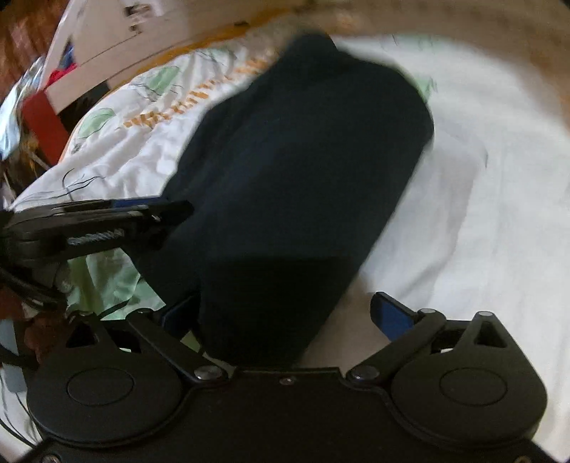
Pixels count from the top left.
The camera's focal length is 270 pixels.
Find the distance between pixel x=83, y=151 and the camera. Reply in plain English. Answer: From the viewpoint of this photo, pixel x=83, y=151 is 325 mm away.
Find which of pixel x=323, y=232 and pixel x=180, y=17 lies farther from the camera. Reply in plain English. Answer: Given pixel x=323, y=232 and pixel x=180, y=17, the farther one from the lens is pixel x=180, y=17.
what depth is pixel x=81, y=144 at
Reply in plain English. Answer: Seen from the camera, pixel x=81, y=144 lies at a depth of 467 mm.
